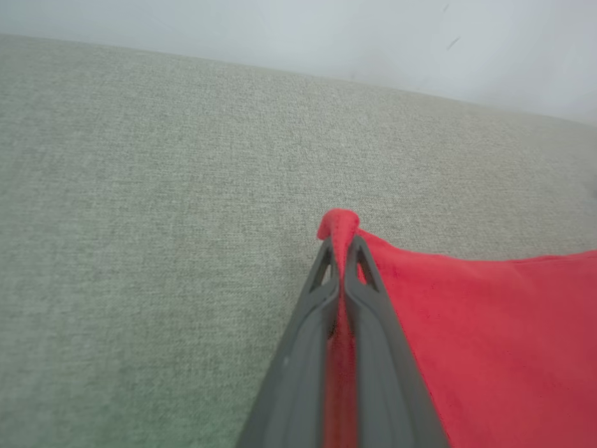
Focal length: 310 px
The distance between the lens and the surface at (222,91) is 22.0 centimeters.
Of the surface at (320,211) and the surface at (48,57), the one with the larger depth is the surface at (48,57).
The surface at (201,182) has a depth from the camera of 16.1 centimeters.
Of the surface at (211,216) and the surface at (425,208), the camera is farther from the surface at (425,208).
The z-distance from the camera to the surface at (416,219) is 17.3 centimeters.
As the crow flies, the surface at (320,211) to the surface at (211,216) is 5.4 centimeters.
